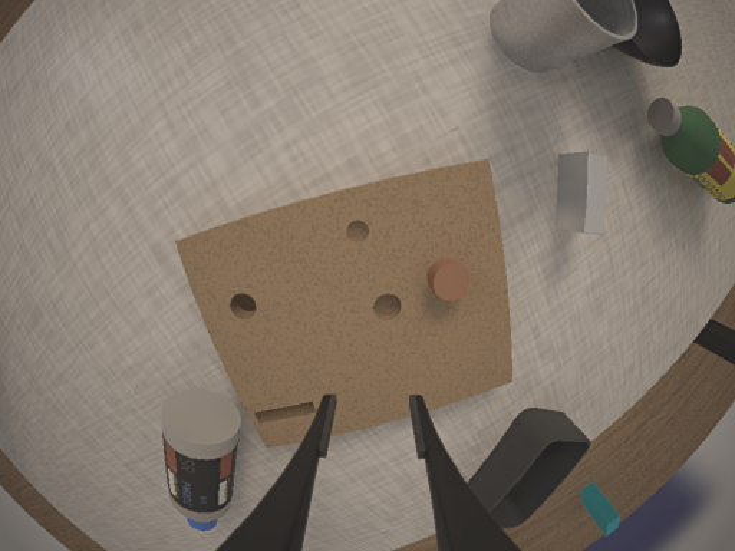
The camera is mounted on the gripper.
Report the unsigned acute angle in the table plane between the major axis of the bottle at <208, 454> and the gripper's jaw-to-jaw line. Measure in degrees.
73°
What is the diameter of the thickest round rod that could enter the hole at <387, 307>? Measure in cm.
1.6 centimetres
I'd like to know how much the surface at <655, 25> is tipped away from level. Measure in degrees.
58°
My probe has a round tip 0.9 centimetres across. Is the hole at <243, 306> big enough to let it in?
Yes
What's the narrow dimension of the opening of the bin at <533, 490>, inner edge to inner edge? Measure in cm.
6.6 centimetres
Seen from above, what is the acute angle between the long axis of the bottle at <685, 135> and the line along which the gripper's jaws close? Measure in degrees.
9°
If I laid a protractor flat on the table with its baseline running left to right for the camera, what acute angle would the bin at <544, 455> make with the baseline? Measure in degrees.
68°
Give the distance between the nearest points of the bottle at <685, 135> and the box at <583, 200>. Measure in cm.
8.1 centimetres
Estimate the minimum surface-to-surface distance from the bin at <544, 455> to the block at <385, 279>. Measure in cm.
6.1 centimetres
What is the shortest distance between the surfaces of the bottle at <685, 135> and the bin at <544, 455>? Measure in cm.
25.6 centimetres
